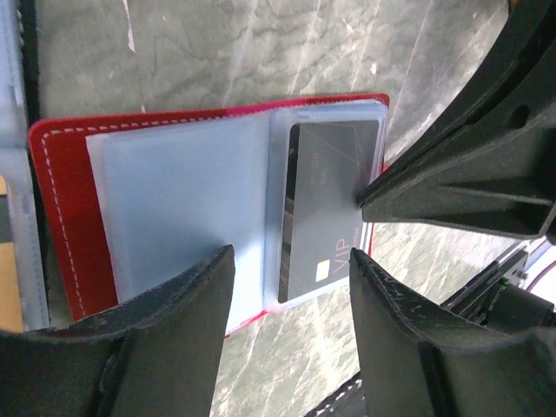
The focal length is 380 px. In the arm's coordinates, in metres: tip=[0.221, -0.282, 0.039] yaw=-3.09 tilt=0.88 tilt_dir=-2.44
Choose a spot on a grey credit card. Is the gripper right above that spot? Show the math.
Grey credit card: at (331, 147)
Going straight down, the gripper lands at: (263, 239)
Gap right in the picture ≈ 0.034 m
Gap up in the picture ≈ 0.036 m
Picture right, in the arm's axes = (cos(yaw), sin(yaw)) = (cos(-3.09), sin(-3.09)) = (-0.999, -0.052)
Picture up, in the arm's axes = (-sin(yaw), cos(yaw)) = (0.052, -0.999)
Move = gap right × picture right + gap up × picture up = 0.034 × (-0.999, -0.052) + 0.036 × (0.052, -0.999) = (-0.032, -0.038) m
Goal = tip + move = (0.221, -0.282) + (-0.032, -0.038) = (0.189, -0.320) m
Length of the move = √((-0.032)² + (-0.038)²) = 0.050 m
Lined up (within 0.02 m)? 0.050 ≥ 0.02, so no
